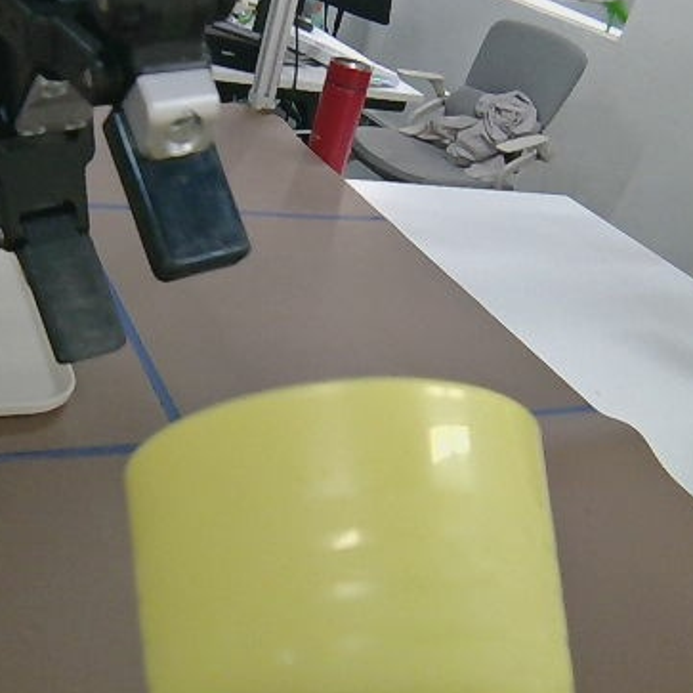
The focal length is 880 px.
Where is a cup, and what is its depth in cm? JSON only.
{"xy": [354, 627], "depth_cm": 12.2}
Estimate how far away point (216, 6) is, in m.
0.212
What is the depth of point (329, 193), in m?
1.134
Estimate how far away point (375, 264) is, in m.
0.978
